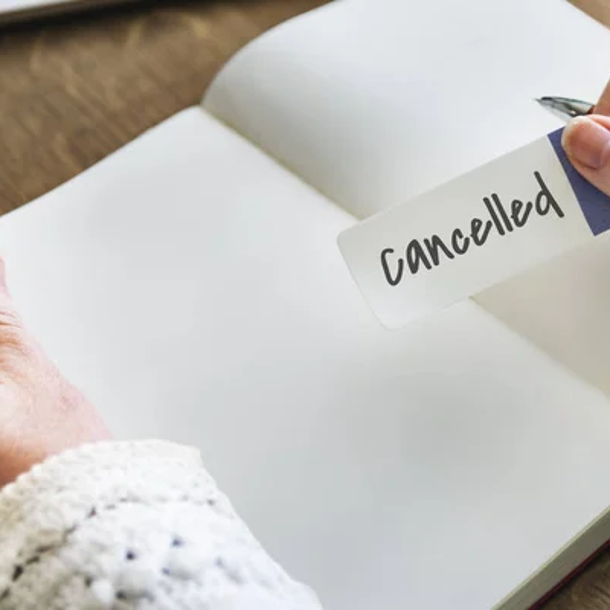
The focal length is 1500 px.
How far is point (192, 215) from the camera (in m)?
0.466
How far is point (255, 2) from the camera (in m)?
0.548
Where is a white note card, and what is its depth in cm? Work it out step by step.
Pixel: (476, 231)
Edges: (357, 279), (589, 185)
Apparent size = sqrt((589 - 357)**2 + (279 - 185)**2) = 250 px
Physical size ~ 7.0 cm
Distance from the camera = focal length * physical size / apparent size = 1500 * 7.0 / 250 = 42.0 cm
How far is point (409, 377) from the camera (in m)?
0.430
